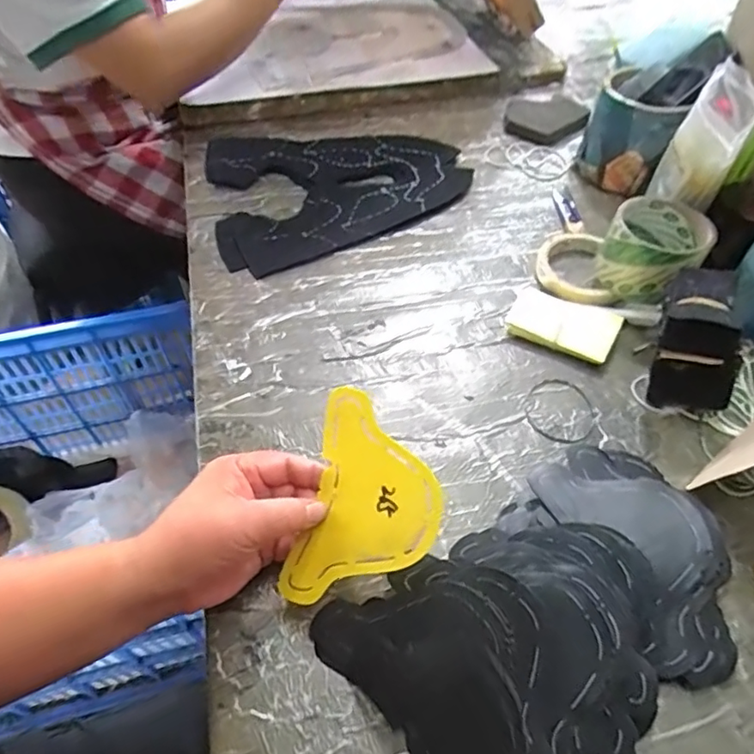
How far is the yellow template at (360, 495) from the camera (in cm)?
34.8
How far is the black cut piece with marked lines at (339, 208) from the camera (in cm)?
65.6
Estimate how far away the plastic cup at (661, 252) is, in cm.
53.2
